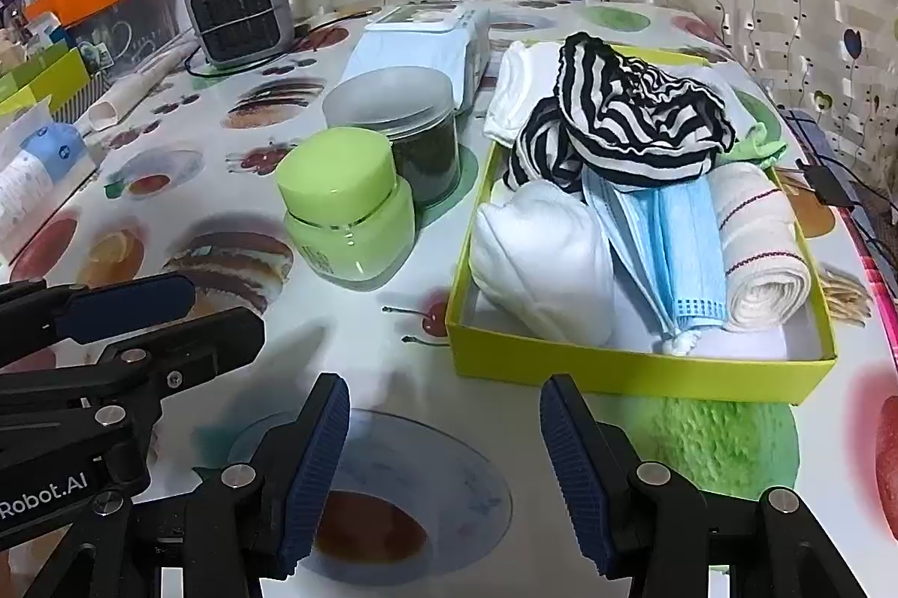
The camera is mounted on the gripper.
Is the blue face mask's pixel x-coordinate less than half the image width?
no
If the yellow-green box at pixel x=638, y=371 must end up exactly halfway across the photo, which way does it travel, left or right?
left
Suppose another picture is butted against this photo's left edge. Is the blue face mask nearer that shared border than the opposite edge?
no
